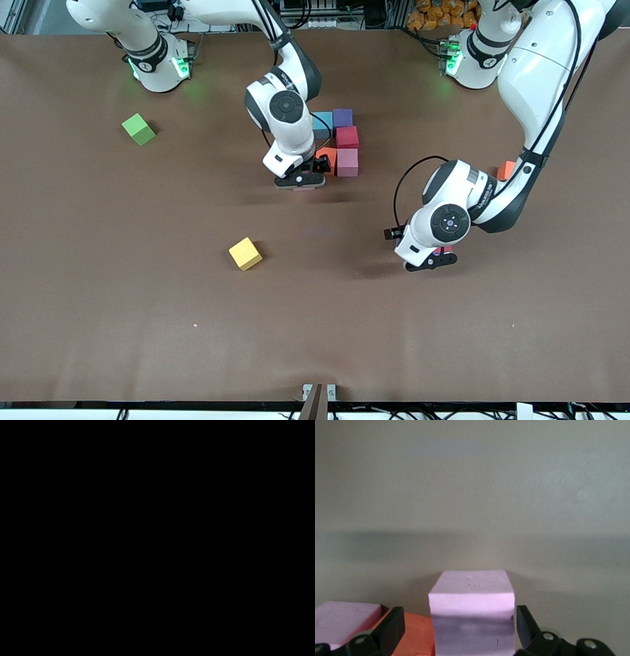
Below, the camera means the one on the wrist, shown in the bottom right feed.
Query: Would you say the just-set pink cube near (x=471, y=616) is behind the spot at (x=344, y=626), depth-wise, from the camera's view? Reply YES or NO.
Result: NO.
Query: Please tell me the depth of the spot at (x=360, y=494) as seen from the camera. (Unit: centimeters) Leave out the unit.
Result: 19.3
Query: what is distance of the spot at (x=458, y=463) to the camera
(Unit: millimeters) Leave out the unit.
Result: 185
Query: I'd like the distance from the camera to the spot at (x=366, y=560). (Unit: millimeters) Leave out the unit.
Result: 203
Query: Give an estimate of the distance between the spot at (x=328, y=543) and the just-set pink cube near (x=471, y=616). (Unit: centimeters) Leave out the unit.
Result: 17.5
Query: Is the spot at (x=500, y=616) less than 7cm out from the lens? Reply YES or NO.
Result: NO.
